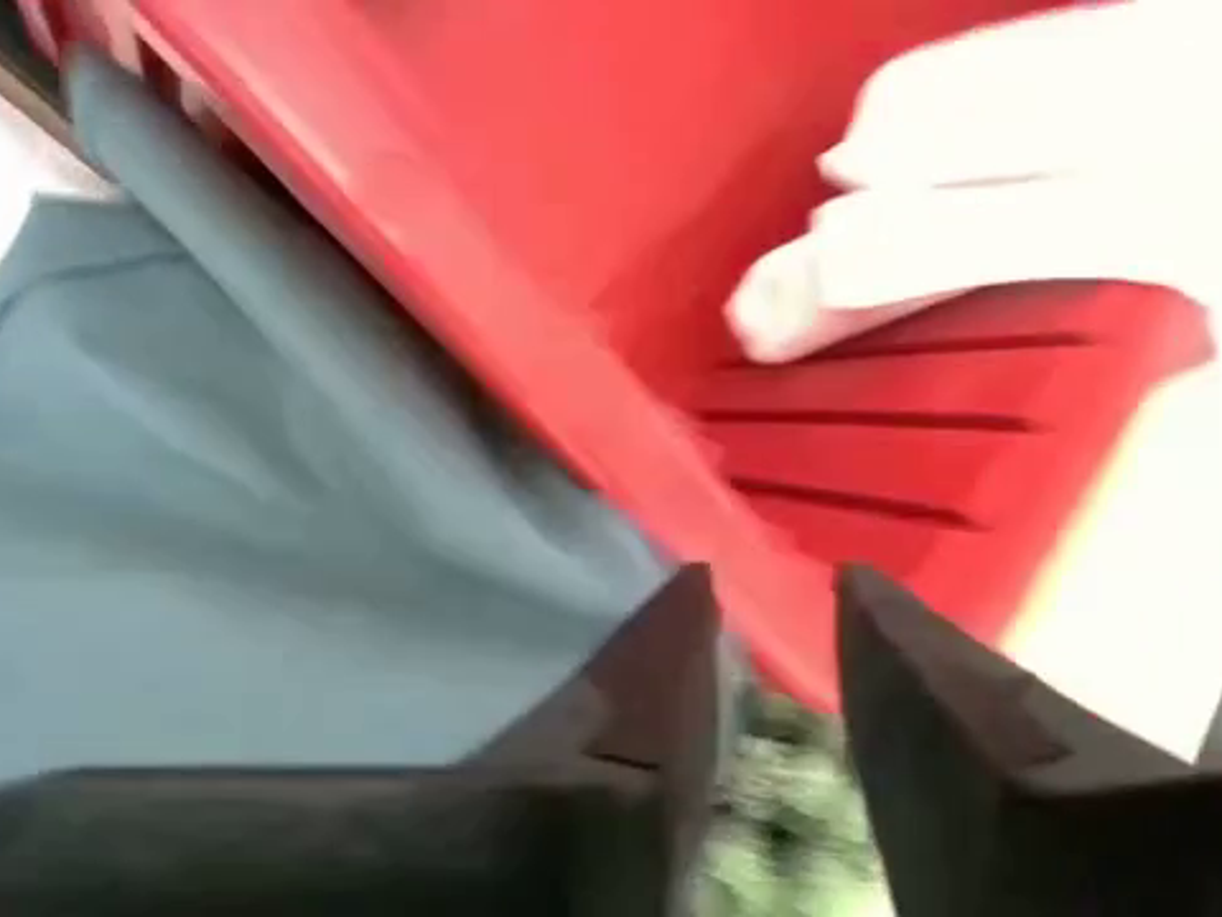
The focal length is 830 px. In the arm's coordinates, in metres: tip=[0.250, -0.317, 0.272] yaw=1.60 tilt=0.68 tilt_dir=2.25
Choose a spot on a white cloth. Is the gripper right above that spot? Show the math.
White cloth: pixel (1098, 177)
Spot straight below the gripper: (383, 526)
Gap right in the picture: about 0.164 m
Gap up in the picture: about 0.108 m
Picture right, in the arm's axes = (cos(yaw), sin(yaw)) = (cos(1.60), sin(1.60)) = (-0.029, 1.000)
Picture up, in the arm's axes = (-sin(yaw), cos(yaw)) = (-1.000, -0.029)
Move = gap right * picture right + gap up * picture up = 0.164 * (-0.029, 1.000) + 0.108 * (-1.000, -0.029) = (-0.113, 0.161) m
New position = tip + move = (0.250, -0.317) + (-0.113, 0.161) = (0.137, -0.156) m
Distance to move = sqrt((-0.113)^2 + 0.161^2) = 0.197 m
Lined up (within 0.02 m)? 0.197 >= 0.02, so no
